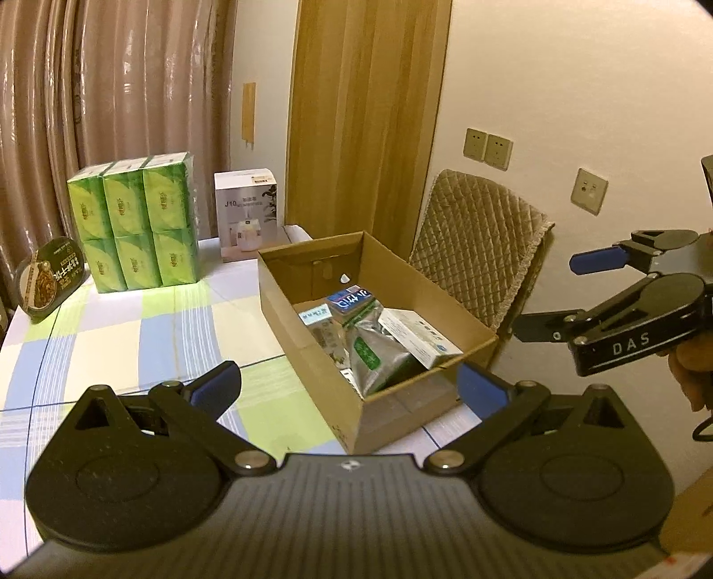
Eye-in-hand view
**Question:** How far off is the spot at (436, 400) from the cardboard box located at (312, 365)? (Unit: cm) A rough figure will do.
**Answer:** 16

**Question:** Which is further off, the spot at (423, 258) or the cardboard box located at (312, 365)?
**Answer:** spot at (423, 258)

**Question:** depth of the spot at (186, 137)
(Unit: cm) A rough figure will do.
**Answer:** 130

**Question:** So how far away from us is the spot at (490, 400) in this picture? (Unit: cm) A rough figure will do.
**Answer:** 10

